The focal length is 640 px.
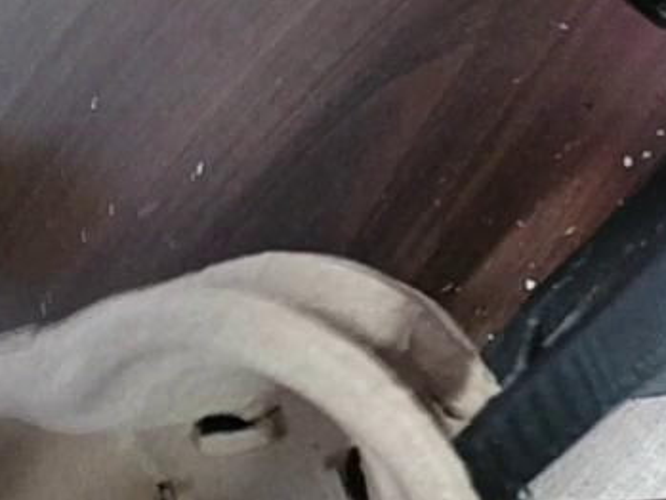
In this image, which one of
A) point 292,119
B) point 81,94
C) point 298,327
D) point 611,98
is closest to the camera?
point 298,327

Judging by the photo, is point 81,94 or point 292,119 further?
point 81,94

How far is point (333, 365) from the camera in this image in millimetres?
83

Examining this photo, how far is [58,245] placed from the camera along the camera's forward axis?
0.24 meters

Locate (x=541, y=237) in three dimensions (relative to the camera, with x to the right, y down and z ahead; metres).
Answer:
(0.069, -0.004, 0.205)

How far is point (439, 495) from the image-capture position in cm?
7.5

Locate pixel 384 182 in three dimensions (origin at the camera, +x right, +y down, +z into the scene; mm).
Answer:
(17, -23, 218)

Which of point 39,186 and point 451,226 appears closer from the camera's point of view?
point 451,226

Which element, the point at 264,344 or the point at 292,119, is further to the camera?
the point at 292,119

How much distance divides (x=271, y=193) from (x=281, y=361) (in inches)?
5.69

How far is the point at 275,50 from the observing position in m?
0.23

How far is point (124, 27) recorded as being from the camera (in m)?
0.25

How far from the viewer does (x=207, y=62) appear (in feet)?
0.78

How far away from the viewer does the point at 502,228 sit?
20.7 centimetres

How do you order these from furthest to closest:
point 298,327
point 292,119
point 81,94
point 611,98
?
point 81,94, point 292,119, point 611,98, point 298,327

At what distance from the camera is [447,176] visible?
0.21m

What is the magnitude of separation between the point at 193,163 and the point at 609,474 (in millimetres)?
184

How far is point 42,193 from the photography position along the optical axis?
248 mm

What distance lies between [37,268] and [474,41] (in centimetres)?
19.0

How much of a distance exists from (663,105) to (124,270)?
0.20 metres

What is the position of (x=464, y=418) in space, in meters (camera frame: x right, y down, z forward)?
(0.017, 0.023, 0.083)

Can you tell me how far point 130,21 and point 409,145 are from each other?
0.13 meters

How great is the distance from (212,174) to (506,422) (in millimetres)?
177
